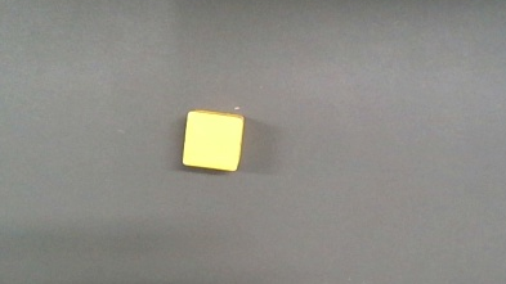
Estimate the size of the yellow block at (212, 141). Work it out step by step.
Real size ≈ 5.2 cm
Edges: (210, 168), (216, 112)
Size in the image = √((216 − 210)² + (168 − 112)²) = 56 px
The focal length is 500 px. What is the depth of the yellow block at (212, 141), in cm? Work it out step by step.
Depth = focal length × real size ÷ size in the image = 500 × 5.2 ÷ 56 = 46.4 cm
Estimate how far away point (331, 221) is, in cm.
52.9
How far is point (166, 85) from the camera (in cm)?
50.0
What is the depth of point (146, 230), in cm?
52.3
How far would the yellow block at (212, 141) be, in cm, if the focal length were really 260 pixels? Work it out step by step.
Depth = focal length × real size ÷ size in the image = 260 × 5.2 ÷ 56 = 24.1 cm
